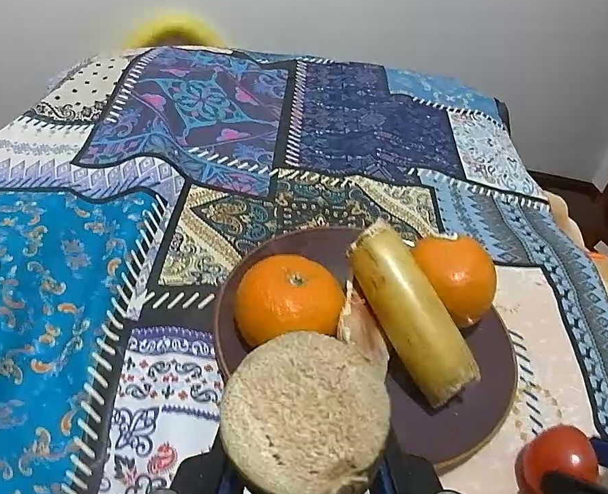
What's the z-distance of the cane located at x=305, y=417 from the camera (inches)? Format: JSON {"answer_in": 3.5}
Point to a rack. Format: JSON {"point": null}
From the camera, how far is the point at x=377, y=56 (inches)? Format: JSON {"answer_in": 50.6}
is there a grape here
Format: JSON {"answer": false}
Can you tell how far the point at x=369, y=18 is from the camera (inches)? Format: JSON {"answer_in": 46.8}
